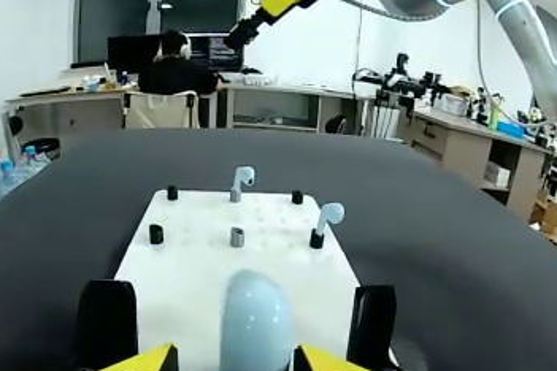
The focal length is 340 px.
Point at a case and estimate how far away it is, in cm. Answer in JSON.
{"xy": [251, 338], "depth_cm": 8.9}
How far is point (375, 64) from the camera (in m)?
2.54
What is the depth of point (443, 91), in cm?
172.4
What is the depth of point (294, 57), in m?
2.56
